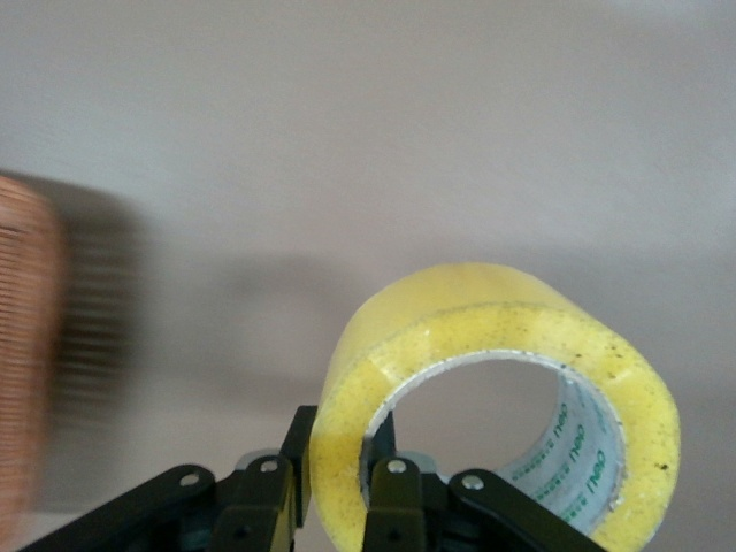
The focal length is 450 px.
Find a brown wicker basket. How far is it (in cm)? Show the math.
Position in the image: (31, 252)
Edges: (31, 192), (31, 498)
Size in the image = 498 - 192 = 306 px
Actual size ~ 18.6 cm
Depth = focal length * actual size / size in the image = 450 * 18.6 / 306 = 27.4 cm
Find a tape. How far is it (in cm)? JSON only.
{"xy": [602, 466], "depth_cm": 13.3}
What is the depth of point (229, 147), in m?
0.31
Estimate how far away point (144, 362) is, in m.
0.33
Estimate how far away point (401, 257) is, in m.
0.34
